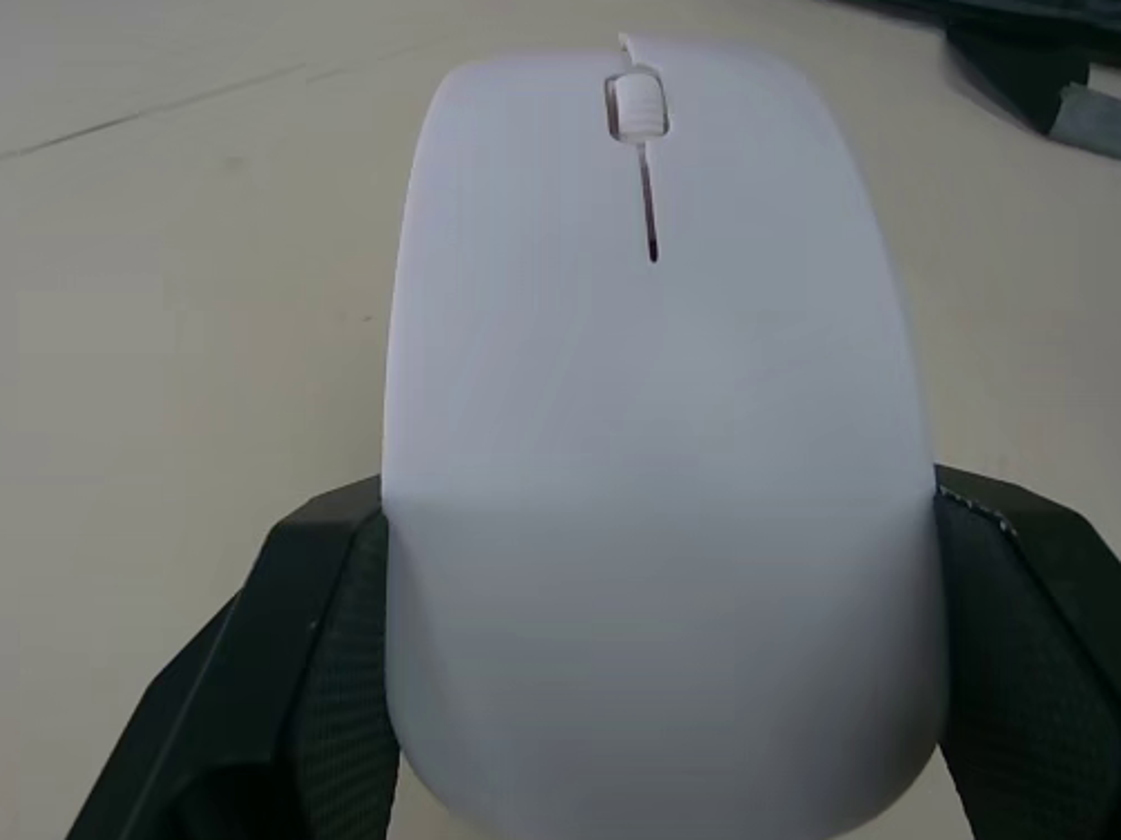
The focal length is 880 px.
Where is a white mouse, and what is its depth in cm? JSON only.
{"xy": [668, 608], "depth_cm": 7.9}
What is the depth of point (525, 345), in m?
0.088
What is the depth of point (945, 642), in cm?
8.2
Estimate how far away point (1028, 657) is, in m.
0.068
